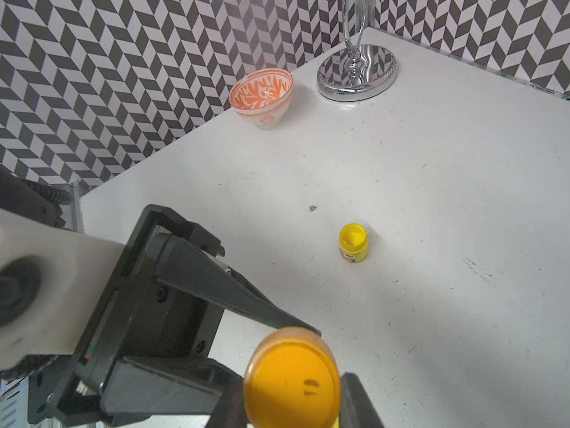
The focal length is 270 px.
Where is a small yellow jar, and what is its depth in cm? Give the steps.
Pixel: (353, 242)
Edge pixels: (353, 223), (353, 262)
Size in the image = 262 − 223 = 39 px
Physical size ≈ 4.3 cm
Depth = focal length × physical size ÷ size in the image = 270 × 4.3 ÷ 39 = 29.8 cm
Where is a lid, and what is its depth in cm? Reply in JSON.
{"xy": [292, 388], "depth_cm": 9.2}
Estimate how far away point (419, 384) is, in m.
0.25
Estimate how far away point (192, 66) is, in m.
0.52
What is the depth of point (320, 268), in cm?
33.3
